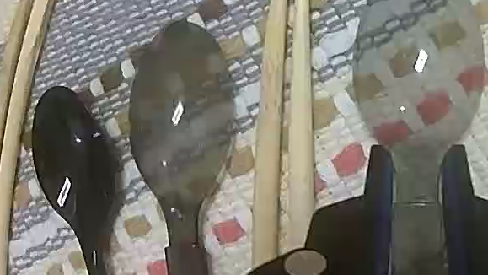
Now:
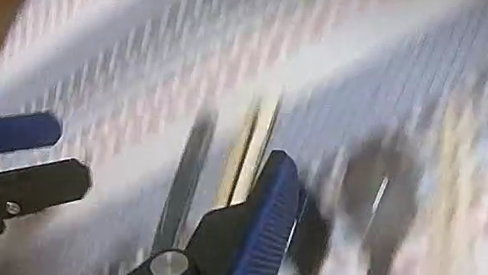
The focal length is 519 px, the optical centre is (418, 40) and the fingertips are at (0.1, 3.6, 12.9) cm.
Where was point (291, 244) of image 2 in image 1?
[67, 198]
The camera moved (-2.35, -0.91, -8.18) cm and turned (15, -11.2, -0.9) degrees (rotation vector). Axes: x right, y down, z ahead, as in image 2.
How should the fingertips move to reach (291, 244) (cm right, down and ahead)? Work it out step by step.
Match in image 1: (67, 198)
Lens distortion: too large to triangulate
Estimated depth: about 21.3 cm
Right of the camera: about -5.6 cm
Down from the camera: about 9.1 cm
Offset = (right, down, depth) - fingertips = (-5.6, 9.1, 21.3) - (0.1, 3.6, 12.9) = (-5.7, 5.5, 8.4) cm
Would the fingertips close on that exact spot? no
